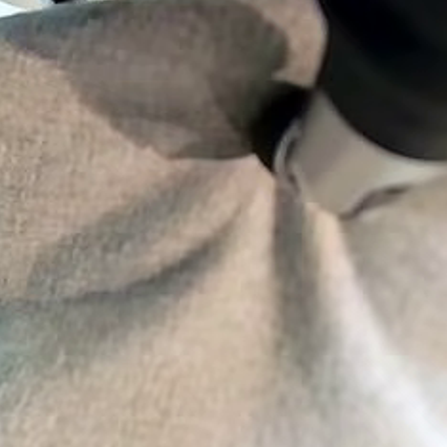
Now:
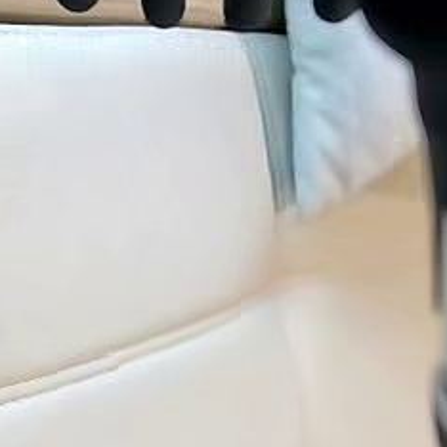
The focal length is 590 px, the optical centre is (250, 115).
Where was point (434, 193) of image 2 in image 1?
on the gripper
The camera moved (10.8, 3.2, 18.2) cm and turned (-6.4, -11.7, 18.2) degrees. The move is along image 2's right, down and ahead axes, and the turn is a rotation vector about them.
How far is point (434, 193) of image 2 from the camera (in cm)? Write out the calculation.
Match in image 1: it moves with the camera, so can't triangulate
Depth ~ 6.7 cm
